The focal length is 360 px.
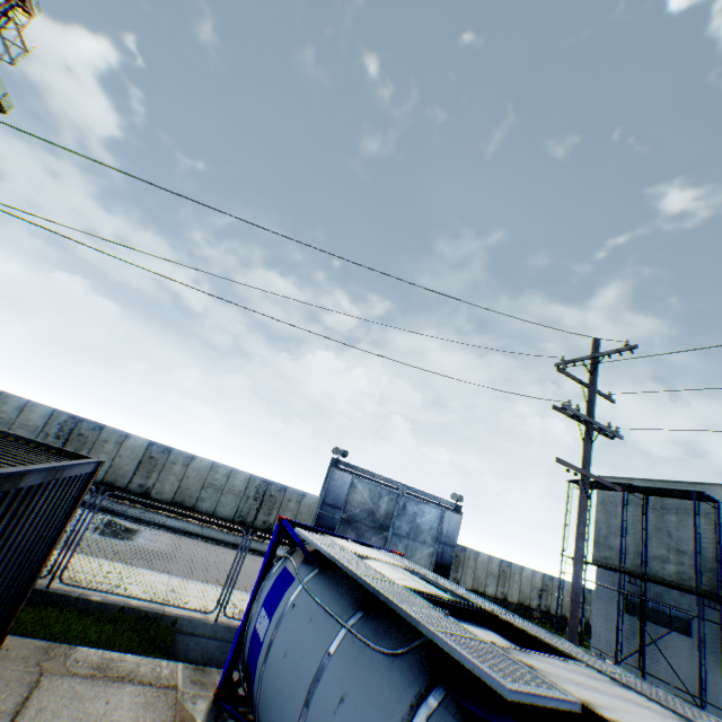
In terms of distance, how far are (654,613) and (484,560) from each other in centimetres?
1202

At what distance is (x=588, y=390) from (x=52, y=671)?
12432 millimetres

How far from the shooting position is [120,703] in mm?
5379

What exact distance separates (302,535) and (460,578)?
26.8 metres

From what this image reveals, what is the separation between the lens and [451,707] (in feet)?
8.74

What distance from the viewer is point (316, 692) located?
3.72m

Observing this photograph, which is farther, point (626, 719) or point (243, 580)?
point (243, 580)

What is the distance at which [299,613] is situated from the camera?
494cm

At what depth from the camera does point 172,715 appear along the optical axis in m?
5.48

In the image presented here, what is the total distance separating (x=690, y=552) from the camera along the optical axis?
58.3 ft

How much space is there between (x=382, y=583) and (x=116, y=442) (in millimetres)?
21318

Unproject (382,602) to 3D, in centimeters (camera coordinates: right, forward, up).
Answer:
(26, 421, -282)

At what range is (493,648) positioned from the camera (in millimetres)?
2957

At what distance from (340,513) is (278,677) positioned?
20.8m

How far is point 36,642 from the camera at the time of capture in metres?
6.09

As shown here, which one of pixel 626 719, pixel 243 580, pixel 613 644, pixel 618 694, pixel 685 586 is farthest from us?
pixel 613 644

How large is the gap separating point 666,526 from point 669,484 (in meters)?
2.21

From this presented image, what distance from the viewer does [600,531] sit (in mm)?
21719

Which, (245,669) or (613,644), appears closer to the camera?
(245,669)

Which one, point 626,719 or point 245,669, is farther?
point 245,669

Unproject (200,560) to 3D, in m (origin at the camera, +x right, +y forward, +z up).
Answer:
(-6.51, 14.61, -8.06)

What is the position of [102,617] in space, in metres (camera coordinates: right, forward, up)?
(-5.86, 8.16, -5.80)

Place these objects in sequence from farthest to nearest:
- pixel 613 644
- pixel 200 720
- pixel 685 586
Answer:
pixel 613 644, pixel 685 586, pixel 200 720
